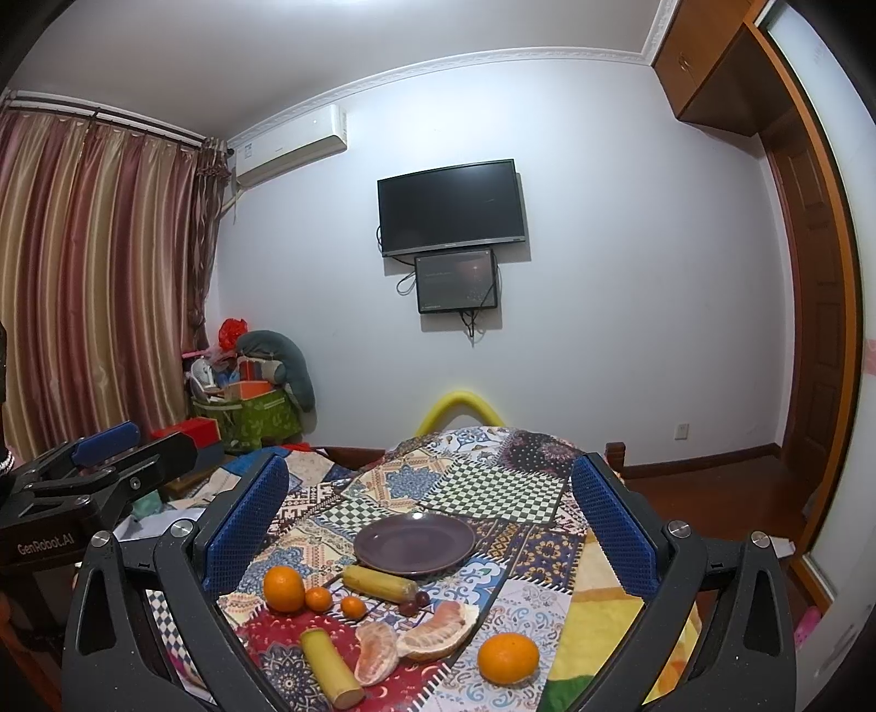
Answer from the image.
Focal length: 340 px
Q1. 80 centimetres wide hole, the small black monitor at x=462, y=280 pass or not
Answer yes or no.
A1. Yes

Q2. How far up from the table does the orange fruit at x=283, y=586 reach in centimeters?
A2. It's 5.5 centimetres tall.

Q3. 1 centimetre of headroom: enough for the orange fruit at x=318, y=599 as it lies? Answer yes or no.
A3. No

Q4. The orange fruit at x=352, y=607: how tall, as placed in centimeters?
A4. It stands 2.2 centimetres high.

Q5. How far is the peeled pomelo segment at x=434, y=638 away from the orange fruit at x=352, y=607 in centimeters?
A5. Around 11.3 centimetres.

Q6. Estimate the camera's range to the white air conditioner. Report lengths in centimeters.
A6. Close to 157.0 centimetres.

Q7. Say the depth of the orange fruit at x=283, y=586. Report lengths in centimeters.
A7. The orange fruit at x=283, y=586 sits about 32.2 centimetres away.

